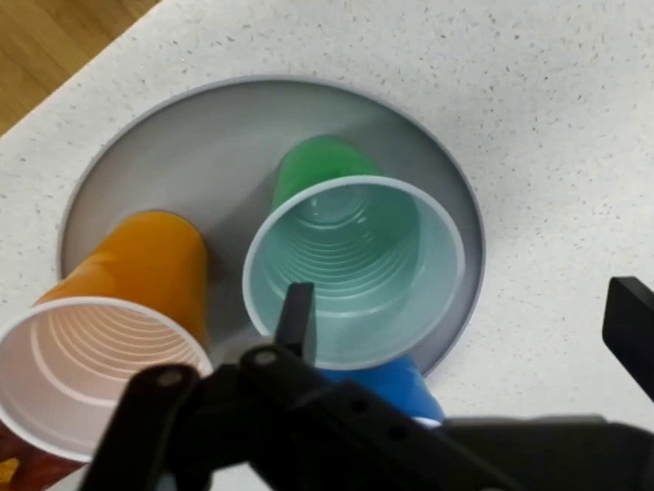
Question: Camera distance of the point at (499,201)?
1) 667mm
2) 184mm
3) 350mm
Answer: 3

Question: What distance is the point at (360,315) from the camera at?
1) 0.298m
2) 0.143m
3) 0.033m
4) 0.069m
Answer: 1

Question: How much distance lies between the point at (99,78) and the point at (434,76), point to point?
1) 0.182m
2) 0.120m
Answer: 1

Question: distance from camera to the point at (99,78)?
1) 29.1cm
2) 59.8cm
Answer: 1

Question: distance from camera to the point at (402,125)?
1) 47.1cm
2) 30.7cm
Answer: 2

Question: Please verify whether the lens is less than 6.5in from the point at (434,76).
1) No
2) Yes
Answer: 1

